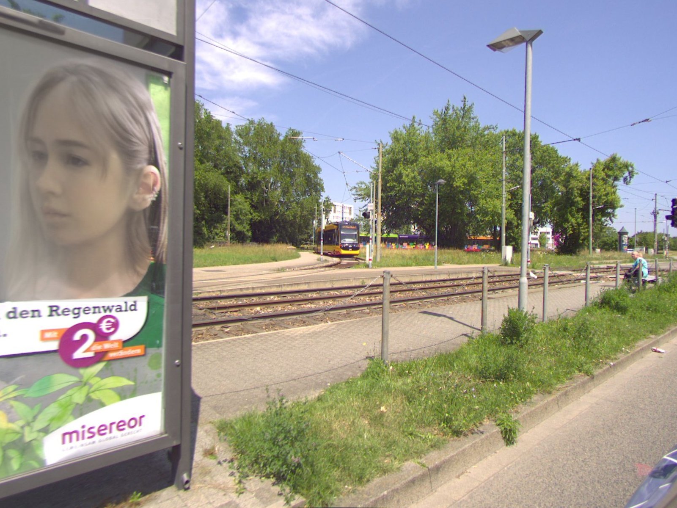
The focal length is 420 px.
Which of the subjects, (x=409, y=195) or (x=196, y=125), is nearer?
(x=196, y=125)

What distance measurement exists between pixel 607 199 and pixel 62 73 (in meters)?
59.6

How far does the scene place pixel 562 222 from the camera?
2212 inches

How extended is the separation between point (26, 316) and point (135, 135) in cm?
700

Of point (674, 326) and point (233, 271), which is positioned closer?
point (674, 326)

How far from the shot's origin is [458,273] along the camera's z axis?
62.7 ft

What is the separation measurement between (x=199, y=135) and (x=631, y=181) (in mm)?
67258

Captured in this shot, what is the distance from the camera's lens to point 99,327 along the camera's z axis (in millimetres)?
6901

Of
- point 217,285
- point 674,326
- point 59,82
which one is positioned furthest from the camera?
point 217,285

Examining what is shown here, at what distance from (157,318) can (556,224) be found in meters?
57.1

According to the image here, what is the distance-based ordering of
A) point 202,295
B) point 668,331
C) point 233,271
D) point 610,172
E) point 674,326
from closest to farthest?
1. point 668,331
2. point 674,326
3. point 202,295
4. point 233,271
5. point 610,172

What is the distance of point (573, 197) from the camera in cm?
5284

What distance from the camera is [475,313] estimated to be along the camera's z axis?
756 centimetres

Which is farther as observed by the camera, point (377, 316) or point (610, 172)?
point (610, 172)

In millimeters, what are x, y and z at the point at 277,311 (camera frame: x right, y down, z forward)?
(-1370, 1248, 9449)

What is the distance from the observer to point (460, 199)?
2105 inches

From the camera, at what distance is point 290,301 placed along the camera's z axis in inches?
410

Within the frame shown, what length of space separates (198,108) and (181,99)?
0.11 meters

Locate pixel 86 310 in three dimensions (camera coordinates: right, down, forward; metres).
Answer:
(-5.24, 1.13, 8.79)

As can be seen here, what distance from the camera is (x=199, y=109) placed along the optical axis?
7.26ft

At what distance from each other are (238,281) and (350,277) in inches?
151

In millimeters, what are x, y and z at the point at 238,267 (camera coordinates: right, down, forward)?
(-4863, 629, 20447)

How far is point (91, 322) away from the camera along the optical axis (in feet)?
22.7
